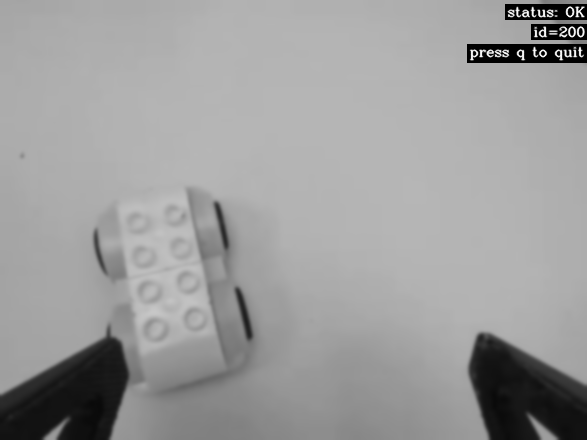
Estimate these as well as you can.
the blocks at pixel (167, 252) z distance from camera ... 0.158m
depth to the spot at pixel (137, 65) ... 0.239m
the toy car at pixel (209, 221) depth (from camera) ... 0.173m
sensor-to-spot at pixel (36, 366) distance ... 0.168m
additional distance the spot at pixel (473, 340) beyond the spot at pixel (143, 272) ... 0.052m
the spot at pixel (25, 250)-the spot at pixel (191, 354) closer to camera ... The spot at pixel (191, 354)
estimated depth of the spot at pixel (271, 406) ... 0.177m
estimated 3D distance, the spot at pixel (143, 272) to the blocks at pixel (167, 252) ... 0.013m
